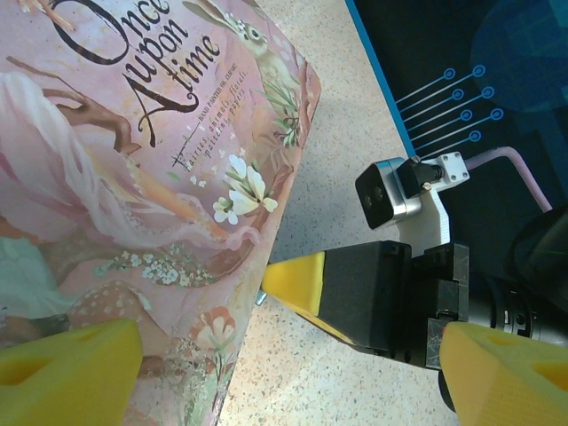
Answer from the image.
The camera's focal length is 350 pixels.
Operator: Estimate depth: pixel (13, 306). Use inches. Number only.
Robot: 3
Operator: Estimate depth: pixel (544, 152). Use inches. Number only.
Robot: 20
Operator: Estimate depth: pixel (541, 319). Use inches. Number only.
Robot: 8
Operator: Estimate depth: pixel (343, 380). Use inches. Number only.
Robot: 12
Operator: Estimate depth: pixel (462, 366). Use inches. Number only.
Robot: 3
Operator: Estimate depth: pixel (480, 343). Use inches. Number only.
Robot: 3
